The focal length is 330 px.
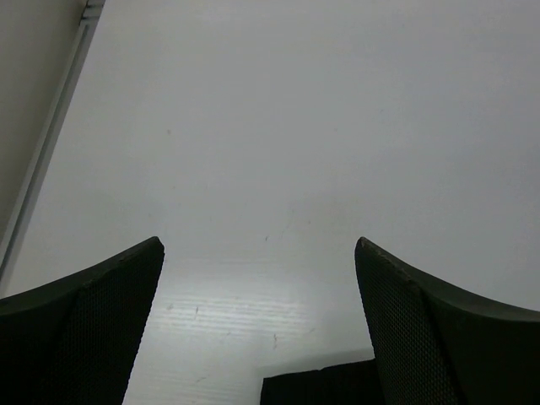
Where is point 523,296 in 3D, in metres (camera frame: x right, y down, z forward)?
(0.251, 0.090, 0.325)

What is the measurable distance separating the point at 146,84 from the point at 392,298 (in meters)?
0.48

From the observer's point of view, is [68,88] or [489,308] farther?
[68,88]

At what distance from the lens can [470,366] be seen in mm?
63

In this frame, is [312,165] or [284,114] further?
[284,114]

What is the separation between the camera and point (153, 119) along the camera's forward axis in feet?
1.49

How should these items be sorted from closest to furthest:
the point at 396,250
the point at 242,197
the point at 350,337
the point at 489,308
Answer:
1. the point at 489,308
2. the point at 350,337
3. the point at 396,250
4. the point at 242,197

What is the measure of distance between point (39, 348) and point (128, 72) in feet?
1.68

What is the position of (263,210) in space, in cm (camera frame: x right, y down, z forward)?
(-0.7, 0.6, 38.7)

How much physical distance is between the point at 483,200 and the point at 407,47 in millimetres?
245

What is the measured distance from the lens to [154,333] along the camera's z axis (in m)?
0.34

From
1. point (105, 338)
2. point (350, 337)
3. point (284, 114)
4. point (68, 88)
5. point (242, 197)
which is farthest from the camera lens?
point (68, 88)

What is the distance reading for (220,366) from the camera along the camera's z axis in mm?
323

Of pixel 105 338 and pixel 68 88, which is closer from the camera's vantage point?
pixel 105 338

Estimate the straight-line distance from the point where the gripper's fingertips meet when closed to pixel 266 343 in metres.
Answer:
0.22

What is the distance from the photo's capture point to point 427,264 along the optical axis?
1.133 feet

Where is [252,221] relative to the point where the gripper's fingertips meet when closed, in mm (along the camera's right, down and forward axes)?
(-14, 2, 232)

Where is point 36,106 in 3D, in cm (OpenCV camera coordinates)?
(-34.7, -14.7, 48.7)

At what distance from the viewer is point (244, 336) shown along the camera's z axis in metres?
0.33

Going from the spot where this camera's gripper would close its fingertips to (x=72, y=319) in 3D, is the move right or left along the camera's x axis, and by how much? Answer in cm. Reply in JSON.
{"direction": "left", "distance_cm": 4.3}

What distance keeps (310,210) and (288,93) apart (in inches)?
6.94

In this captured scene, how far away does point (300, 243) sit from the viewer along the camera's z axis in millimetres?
367

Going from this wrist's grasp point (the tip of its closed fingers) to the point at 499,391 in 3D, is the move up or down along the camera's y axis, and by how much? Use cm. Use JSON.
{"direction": "down", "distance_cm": 1.7}

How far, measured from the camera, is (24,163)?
466mm

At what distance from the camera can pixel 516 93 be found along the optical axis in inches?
16.63

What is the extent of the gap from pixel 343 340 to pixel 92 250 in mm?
297

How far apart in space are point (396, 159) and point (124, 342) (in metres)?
0.36
